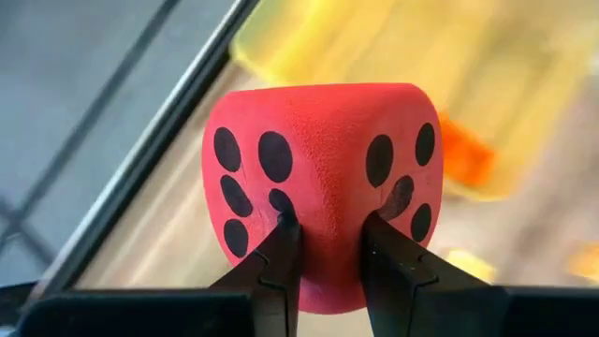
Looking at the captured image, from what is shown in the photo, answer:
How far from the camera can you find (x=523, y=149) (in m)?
0.269

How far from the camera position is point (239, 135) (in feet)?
0.350

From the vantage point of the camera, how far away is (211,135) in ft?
0.395

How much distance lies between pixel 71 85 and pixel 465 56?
1.582 metres

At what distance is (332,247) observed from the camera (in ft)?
0.294

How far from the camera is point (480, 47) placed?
0.293m

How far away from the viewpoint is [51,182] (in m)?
1.263

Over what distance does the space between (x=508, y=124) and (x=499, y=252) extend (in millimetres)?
115

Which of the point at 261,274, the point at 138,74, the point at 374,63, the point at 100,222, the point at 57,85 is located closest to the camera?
the point at 261,274

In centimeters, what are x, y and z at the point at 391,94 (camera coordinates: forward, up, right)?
(10.0, 2.5, 2.9)

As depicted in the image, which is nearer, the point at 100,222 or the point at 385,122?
the point at 385,122

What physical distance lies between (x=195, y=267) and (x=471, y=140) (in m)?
0.294

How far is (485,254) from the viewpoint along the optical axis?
0.261 m

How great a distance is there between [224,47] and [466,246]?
0.320 m

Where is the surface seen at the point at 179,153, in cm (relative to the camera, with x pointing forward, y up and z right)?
(34.2, 2.0, -13.9)

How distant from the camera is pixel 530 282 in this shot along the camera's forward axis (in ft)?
0.819

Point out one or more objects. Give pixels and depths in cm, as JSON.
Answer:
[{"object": "pink-red die", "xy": [322, 178], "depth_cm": 8.5}]

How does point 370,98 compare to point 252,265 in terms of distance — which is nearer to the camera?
point 252,265
